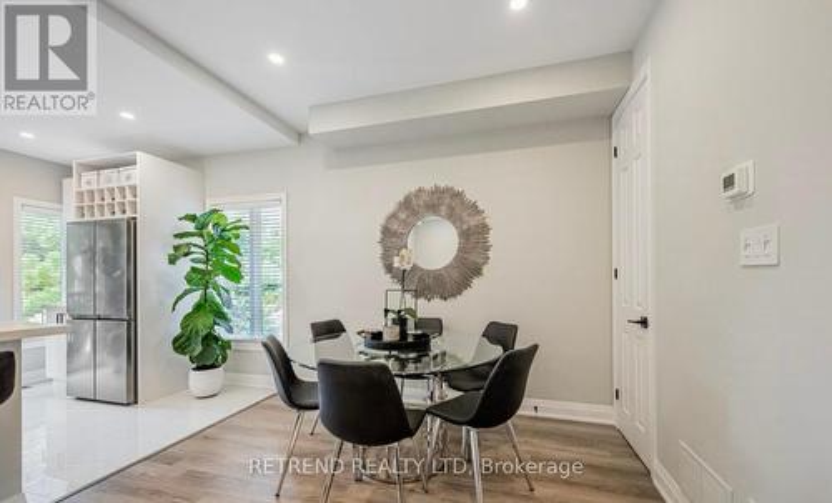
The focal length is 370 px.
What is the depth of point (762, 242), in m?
1.272
